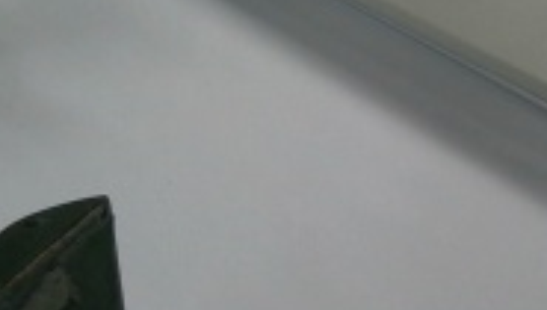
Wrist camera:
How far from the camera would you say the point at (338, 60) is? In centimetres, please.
31.8

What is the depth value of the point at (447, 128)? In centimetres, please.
27.7

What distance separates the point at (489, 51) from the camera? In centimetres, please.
28.4

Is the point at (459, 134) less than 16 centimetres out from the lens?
no

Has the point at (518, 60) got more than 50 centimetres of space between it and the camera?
no

